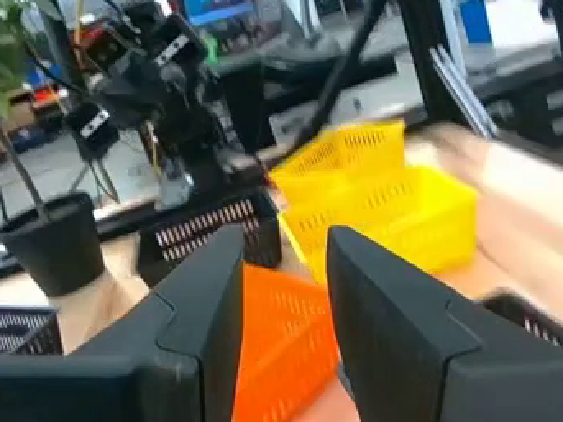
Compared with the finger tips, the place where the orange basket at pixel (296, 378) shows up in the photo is lower.
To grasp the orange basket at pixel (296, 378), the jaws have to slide right.
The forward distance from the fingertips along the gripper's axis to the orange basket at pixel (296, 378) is 0.196 meters.
